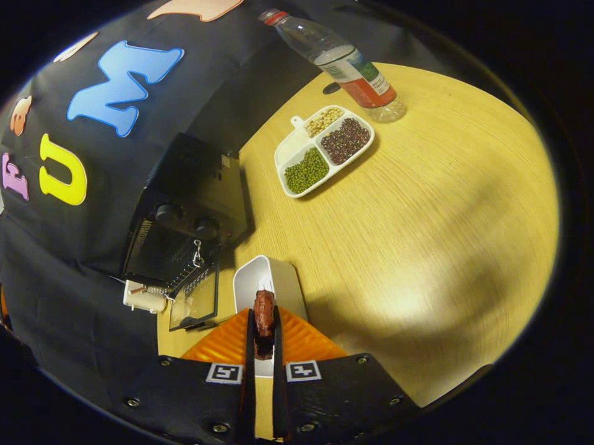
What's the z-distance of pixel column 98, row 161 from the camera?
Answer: around 340mm
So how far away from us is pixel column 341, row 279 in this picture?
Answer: around 183mm
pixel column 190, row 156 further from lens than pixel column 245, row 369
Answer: yes
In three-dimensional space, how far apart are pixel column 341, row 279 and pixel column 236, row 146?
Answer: around 473mm
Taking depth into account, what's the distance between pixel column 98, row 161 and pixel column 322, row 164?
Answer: around 650mm
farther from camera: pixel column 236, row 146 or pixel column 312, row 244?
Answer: pixel column 236, row 146
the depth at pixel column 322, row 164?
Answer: around 239mm
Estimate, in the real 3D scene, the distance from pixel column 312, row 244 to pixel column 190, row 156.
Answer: around 281mm
